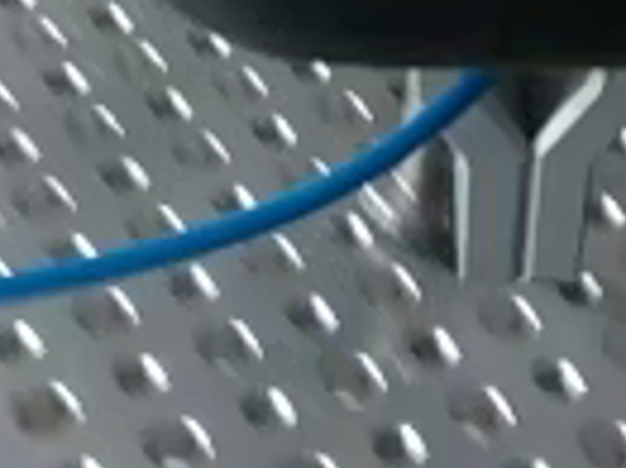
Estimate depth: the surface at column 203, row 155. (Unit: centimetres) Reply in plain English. I'd estimate 25.7 centimeters.
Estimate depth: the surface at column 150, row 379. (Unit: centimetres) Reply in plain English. I'd estimate 22.2 centimeters.
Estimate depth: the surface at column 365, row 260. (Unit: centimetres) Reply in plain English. I'd estimate 23.8 centimeters.
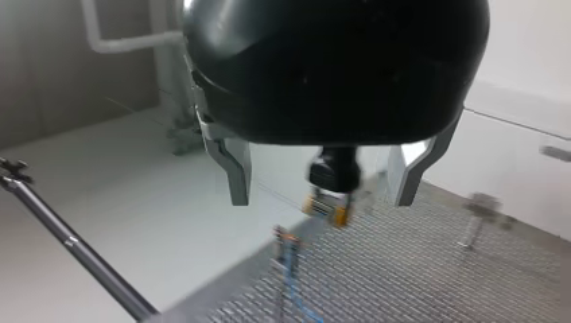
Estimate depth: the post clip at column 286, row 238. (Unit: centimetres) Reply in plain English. I'd estimate 46.9 centimeters.
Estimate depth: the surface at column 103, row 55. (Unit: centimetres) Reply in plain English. I'd estimate 249.4 centimeters.
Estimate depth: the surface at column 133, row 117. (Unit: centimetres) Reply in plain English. I'd estimate 274.9 centimeters.
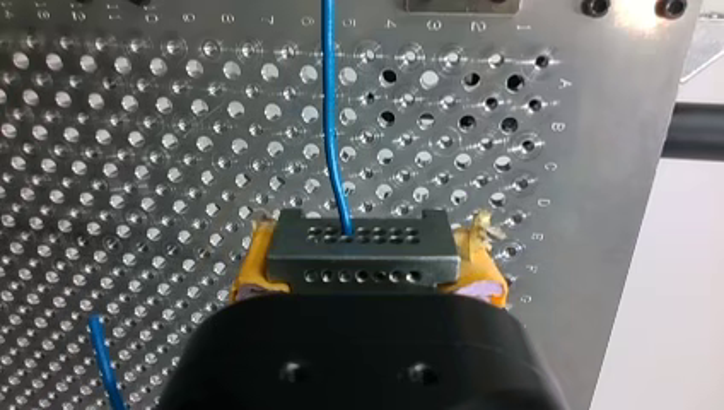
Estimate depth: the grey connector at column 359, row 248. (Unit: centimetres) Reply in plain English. I'd estimate 11.6 centimeters.
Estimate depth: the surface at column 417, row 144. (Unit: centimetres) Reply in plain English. I'd estimate 26.4 centimeters.
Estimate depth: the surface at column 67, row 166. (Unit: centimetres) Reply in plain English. I'd estimate 30.4 centimeters.
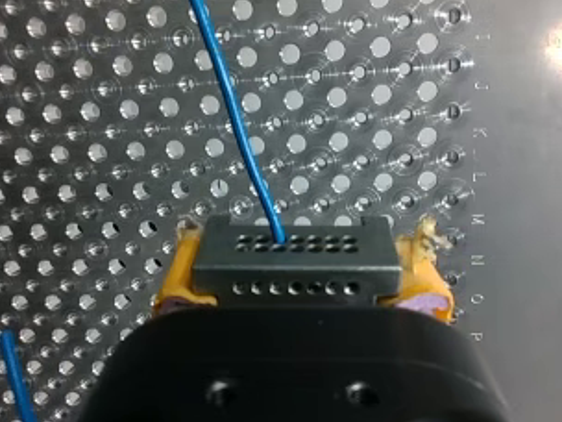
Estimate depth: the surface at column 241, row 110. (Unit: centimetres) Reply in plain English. I'd estimate 26.2 centimeters.
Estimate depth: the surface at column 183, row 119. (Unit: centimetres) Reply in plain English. I'd estimate 26.8 centimeters.
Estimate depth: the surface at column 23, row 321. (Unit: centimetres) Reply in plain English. I'd estimate 31.4 centimeters.
